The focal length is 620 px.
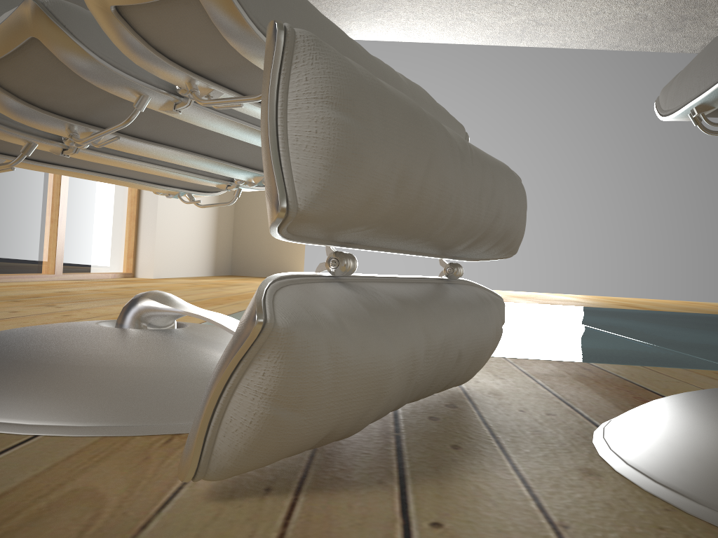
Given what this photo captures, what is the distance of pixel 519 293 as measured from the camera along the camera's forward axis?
212 inches

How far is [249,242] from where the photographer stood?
6266 mm

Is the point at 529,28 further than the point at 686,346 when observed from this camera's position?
Yes

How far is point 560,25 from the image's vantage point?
565 cm

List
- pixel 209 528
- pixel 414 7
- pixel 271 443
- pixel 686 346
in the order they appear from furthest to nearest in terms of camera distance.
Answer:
pixel 414 7, pixel 686 346, pixel 271 443, pixel 209 528

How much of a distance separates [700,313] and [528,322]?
196 centimetres

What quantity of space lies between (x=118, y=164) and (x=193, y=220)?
171 inches

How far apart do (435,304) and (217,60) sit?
1.01ft

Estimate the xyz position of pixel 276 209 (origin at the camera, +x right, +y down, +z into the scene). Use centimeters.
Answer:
(-5, -2, 36)

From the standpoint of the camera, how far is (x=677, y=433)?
506mm

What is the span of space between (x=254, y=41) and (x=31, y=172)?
9.54 feet

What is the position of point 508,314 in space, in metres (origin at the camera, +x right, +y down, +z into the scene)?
(0.58, 0.25, 2.42)

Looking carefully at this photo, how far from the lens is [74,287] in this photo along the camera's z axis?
8.68ft

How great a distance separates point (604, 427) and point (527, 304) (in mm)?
2886

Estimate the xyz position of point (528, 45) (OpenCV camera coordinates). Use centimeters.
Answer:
(169, -204, 619)

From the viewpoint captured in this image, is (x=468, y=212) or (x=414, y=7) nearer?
(x=468, y=212)

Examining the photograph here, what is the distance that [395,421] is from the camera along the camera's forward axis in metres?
0.63

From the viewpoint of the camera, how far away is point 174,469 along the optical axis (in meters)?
0.45

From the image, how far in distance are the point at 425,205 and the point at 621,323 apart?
2.06 metres

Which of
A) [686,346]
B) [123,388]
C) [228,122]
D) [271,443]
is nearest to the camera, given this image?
[271,443]

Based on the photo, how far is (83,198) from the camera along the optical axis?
11.3ft

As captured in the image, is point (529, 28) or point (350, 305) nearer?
point (350, 305)

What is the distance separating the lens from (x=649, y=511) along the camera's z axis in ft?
1.38
